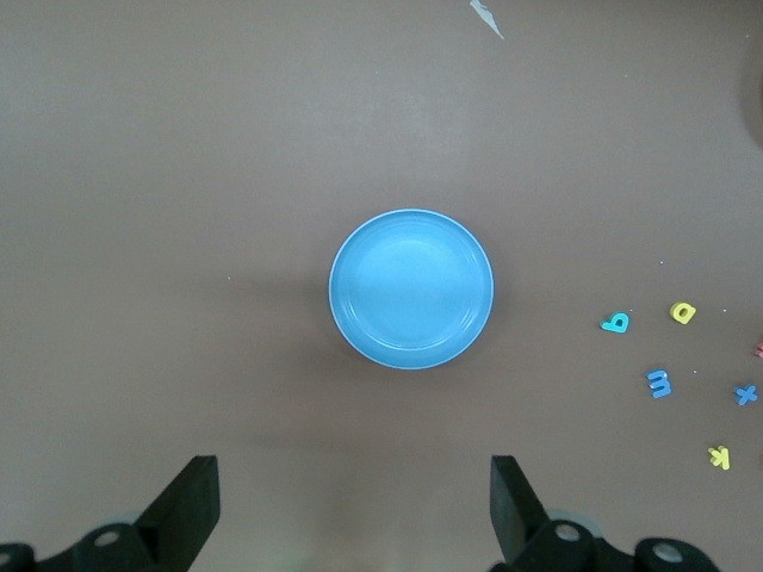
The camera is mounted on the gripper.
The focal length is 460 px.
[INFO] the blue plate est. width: 196 millimetres
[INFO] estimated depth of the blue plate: 566 millimetres
